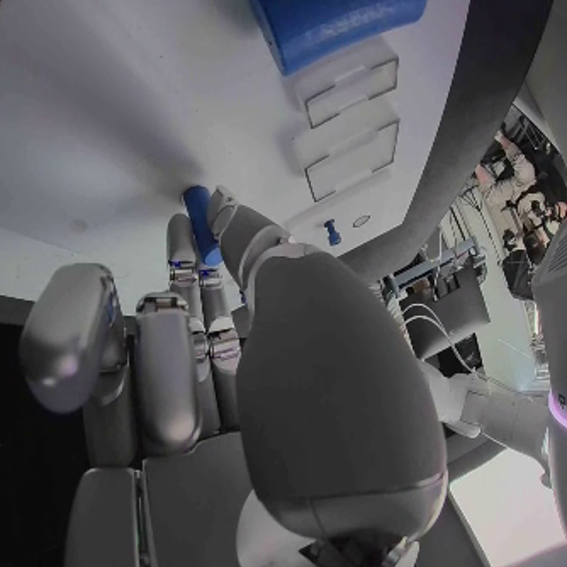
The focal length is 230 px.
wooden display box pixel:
not in view
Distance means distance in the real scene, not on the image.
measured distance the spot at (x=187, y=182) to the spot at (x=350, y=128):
0.103 m
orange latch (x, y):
not in view
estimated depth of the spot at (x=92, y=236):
0.123 m
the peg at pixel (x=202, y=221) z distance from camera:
0.120 m
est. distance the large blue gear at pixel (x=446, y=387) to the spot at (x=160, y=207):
no large blue gear in view
